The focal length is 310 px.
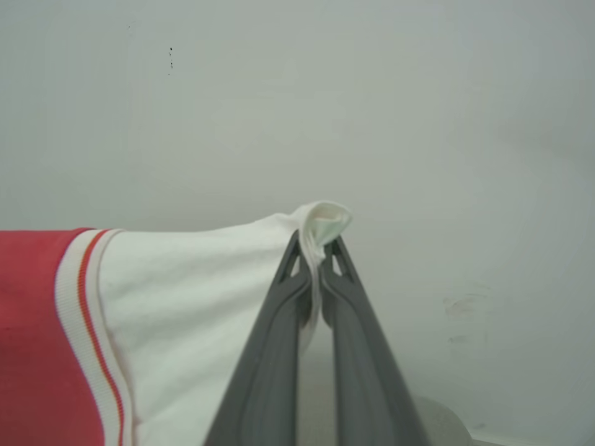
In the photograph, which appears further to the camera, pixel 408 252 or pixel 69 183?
pixel 69 183

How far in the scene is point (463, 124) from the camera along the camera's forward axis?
0.501 metres

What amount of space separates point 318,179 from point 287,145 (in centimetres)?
8.8

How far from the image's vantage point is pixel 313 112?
0.538 metres

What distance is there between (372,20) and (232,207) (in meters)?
0.424

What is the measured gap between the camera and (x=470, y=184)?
0.537 meters

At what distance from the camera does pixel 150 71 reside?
1.845 feet

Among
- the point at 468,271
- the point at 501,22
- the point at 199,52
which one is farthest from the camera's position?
the point at 468,271

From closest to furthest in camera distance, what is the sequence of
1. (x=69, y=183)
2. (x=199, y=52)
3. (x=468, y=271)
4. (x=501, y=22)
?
(x=501, y=22), (x=199, y=52), (x=468, y=271), (x=69, y=183)

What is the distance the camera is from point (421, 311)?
65.9 cm

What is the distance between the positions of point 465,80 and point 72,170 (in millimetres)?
805

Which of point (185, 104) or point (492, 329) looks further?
point (492, 329)

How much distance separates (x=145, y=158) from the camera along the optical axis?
632mm

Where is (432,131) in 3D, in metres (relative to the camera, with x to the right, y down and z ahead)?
(0.237, -0.161, 0.514)

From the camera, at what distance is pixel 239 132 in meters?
0.576

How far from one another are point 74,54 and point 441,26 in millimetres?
661

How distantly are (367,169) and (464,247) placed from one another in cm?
25.4

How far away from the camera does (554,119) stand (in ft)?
1.543

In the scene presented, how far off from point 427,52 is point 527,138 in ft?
0.745

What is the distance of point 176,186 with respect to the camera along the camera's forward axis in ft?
2.112

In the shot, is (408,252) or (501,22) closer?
(501,22)

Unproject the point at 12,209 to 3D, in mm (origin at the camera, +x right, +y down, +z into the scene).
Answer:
(-700, -34, 751)

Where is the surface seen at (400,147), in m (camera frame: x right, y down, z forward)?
(0.186, -0.136, 0.534)
